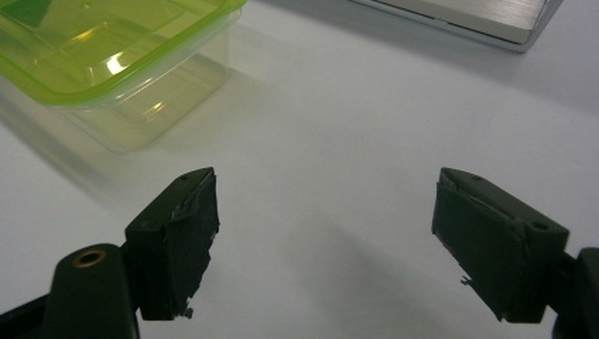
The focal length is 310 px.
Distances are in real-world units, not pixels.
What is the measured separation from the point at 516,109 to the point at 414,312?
138 millimetres

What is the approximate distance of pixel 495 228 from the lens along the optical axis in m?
0.070

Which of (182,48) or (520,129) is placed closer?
(182,48)

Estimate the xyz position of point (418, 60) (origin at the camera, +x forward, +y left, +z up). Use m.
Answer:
(0.207, -0.081, 0.074)

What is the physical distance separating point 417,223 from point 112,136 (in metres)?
0.171

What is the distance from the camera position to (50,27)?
23.4 centimetres

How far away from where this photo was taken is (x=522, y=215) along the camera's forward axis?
0.220ft

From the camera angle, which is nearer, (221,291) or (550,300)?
(550,300)

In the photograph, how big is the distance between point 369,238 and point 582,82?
17.7cm

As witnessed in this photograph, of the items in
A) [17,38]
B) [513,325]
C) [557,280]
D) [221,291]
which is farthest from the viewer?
[17,38]

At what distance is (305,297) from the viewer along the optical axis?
125mm

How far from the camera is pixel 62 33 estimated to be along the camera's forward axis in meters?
0.231

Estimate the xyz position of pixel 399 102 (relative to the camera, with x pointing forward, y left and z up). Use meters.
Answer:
(0.185, -0.060, 0.040)

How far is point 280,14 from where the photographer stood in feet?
0.796

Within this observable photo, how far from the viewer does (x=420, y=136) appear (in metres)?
0.170

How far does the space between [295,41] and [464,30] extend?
0.393 feet

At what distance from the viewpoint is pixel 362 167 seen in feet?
0.524

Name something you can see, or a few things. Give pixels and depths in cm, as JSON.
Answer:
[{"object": "container", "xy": [106, 43], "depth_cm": 22.4}]
